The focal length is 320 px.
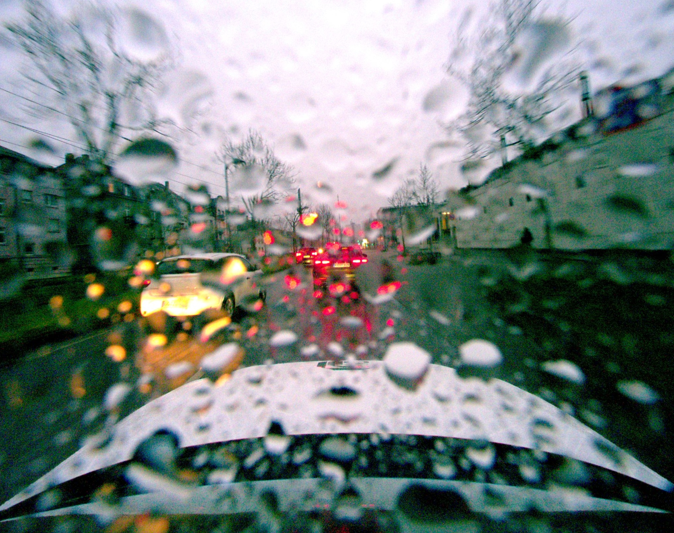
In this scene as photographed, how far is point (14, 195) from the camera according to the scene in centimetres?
3583

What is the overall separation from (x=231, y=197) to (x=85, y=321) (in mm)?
12887

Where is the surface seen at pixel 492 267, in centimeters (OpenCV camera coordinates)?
(662, 2, 1352)

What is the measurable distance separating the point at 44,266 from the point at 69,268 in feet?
10.8

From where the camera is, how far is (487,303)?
22.8 feet

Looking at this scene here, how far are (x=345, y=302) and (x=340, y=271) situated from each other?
36.5 inches

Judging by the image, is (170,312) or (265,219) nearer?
(170,312)

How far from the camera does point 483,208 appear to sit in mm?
27637

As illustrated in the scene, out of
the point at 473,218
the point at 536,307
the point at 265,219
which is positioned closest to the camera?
the point at 536,307

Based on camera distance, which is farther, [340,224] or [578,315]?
[340,224]

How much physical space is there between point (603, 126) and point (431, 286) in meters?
6.91

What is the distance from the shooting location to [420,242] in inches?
1822

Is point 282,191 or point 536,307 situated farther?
point 282,191

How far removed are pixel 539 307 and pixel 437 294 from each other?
326cm

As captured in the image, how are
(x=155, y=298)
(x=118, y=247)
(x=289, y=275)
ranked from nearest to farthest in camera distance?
(x=155, y=298) < (x=289, y=275) < (x=118, y=247)

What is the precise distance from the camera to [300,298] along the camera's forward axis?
9361mm

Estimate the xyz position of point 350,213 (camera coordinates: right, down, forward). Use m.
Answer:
(0.41, -1.58, 9.34)

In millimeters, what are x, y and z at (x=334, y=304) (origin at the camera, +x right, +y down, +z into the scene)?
(-75, 1065, 9388)

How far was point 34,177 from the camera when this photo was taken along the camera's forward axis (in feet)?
124

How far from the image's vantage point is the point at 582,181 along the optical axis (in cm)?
372

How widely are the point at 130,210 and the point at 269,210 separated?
23379mm

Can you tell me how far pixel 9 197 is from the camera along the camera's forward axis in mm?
35200

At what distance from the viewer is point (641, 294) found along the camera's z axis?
5.70 m
